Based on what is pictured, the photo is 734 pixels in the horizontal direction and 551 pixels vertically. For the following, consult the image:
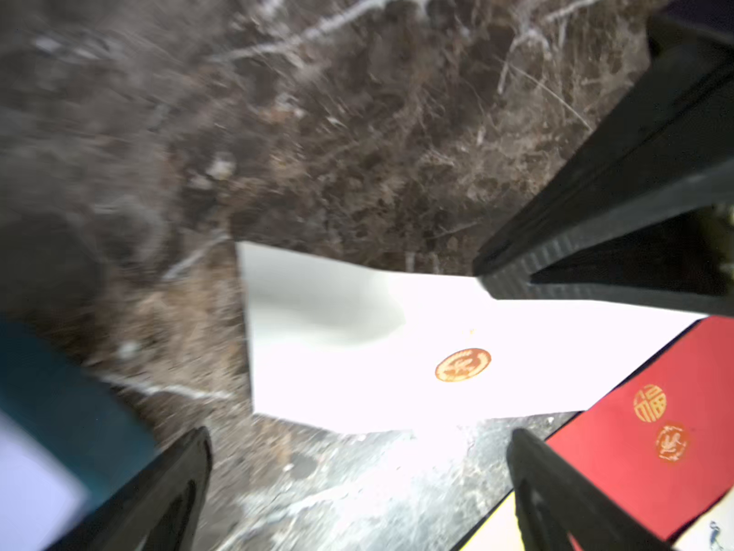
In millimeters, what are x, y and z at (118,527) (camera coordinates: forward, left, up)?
(60, 50, -47)

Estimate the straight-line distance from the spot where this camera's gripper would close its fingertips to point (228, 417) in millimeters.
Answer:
114

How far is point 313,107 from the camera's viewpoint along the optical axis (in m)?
0.19

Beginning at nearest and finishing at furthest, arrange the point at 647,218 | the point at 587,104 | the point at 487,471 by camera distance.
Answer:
the point at 647,218
the point at 487,471
the point at 587,104

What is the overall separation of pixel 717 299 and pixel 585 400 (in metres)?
0.16

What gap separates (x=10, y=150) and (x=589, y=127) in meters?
0.37

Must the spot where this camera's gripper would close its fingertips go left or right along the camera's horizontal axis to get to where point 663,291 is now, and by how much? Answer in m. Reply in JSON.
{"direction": "right", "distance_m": 0.086}

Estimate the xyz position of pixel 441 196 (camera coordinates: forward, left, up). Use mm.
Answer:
(208, -49, 50)

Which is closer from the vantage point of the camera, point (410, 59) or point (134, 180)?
point (134, 180)

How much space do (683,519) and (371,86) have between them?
363 mm

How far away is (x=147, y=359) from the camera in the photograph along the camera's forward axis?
16.8 centimetres

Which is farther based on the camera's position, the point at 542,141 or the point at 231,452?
the point at 542,141

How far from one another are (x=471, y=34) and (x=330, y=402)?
0.25m

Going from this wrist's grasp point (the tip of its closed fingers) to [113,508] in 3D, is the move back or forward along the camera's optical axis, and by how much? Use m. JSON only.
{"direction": "back", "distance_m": 0.033}

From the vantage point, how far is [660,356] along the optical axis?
239mm

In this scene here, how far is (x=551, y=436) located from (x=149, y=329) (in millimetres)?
264

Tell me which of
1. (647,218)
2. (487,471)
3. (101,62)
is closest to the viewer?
(647,218)

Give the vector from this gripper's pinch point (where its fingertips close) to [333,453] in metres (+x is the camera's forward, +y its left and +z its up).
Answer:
(0.093, 0.016, -0.053)

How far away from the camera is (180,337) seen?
17.2 cm

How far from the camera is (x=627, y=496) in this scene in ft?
0.76

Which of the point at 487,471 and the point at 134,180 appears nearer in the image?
the point at 134,180

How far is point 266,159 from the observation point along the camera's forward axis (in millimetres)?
184

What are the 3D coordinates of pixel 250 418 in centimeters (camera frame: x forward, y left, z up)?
(18.0, 6.9, -7.8)

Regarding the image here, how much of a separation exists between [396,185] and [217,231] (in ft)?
0.37

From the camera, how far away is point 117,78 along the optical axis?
16.8 centimetres

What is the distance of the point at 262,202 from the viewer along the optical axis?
0.18 meters

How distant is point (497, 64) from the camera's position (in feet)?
0.72
